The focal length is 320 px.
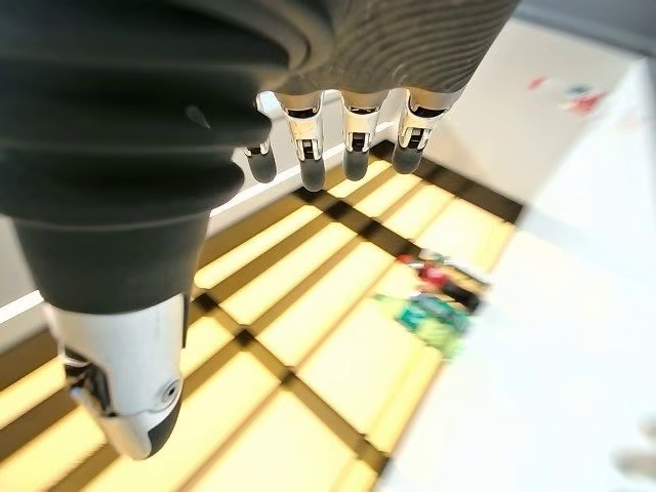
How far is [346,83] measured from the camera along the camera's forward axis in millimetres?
91

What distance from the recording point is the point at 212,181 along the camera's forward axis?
6.1cm

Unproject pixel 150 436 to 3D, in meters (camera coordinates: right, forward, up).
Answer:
(-0.040, 0.079, -0.043)

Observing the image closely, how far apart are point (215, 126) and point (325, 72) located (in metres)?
0.04

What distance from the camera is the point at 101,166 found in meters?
0.05

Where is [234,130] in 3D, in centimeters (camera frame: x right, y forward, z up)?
(-1.5, 6.1, 2.5)

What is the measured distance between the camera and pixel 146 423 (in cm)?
7.6

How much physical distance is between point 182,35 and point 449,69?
7.3 centimetres

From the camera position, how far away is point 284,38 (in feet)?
0.20

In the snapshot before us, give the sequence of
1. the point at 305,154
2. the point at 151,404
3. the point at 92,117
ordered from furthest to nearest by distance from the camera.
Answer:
1. the point at 305,154
2. the point at 151,404
3. the point at 92,117

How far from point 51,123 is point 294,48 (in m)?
0.04

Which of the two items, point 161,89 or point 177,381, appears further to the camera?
point 177,381

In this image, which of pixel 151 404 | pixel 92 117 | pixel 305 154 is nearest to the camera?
pixel 92 117

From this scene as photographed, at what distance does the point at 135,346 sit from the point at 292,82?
78mm

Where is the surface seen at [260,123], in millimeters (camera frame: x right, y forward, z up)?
(-11, 67, 29)

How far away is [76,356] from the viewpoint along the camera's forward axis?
67mm

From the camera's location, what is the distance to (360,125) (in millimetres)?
165

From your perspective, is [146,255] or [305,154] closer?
[146,255]

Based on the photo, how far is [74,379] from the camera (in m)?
0.07

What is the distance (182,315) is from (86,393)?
0.03 m

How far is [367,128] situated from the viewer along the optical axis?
169 millimetres

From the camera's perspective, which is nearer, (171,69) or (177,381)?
(171,69)
